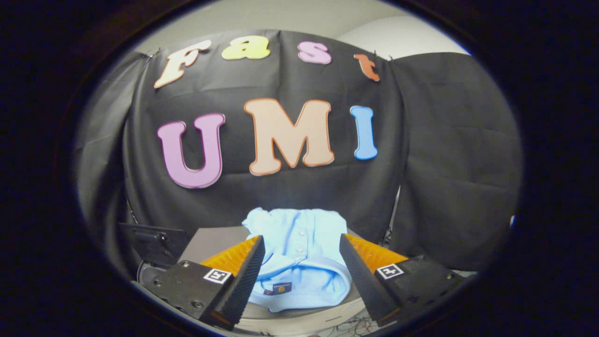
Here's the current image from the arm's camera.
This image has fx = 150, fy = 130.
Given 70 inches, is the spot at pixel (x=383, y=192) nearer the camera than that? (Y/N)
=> Y.
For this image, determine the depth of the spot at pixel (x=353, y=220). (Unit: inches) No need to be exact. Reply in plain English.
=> The camera is 29 inches from the spot at pixel (x=353, y=220).
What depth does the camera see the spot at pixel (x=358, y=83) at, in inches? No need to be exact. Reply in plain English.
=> It's about 23 inches away.
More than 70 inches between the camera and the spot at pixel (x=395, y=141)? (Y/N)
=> N.
